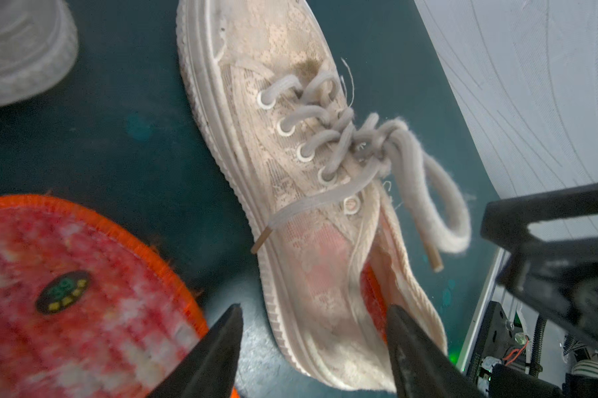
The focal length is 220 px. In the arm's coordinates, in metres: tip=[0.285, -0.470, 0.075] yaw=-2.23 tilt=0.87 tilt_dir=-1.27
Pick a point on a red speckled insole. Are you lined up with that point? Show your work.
Red speckled insole: pixel (116, 324)
Spot straight below the gripper: (285, 306)
Error right in the image ≈ -0.072 m
Error up in the image ≈ -0.002 m
Image right, in the arm's axes = (cos(yaw), sin(yaw)) = (cos(-2.23), sin(-2.23)) = (-0.612, -0.790)
Image up, in the arm's axes = (-sin(yaw), cos(yaw)) = (0.790, -0.612)
Move = error right × image right + error up × image up = -0.072 × (-0.612, -0.790) + (-0.002) × (0.790, -0.612) = (0.042, 0.058) m
New position = tip + move = (0.285, -0.470) + (0.042, 0.058) = (0.327, -0.412) m
Distance to move = √(0.042² + 0.058²) = 0.072 m
Lined up (within 0.02 m)? 0.072 ≥ 0.02, so no
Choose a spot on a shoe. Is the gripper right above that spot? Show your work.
Shoe: pixel (273, 113)
Spot straight below the gripper: (285, 306)
Error right in the image ≈ -0.013 m
Error up in the image ≈ 0.099 m
Image right, in the arm's axes = (cos(yaw), sin(yaw)) = (cos(-2.23), sin(-2.23)) = (-0.612, -0.790)
Image up, in the arm's axes = (-sin(yaw), cos(yaw)) = (0.790, -0.612)
Move = error right × image right + error up × image up = -0.013 × (-0.612, -0.790) + 0.099 × (0.790, -0.612) = (0.086, -0.050) m
New position = tip + move = (0.285, -0.470) + (0.086, -0.050) = (0.371, -0.520) m
Distance to move = √(0.086² + (-0.050)²) = 0.099 m
Lined up (within 0.02 m)? 0.099 ≥ 0.02, so no
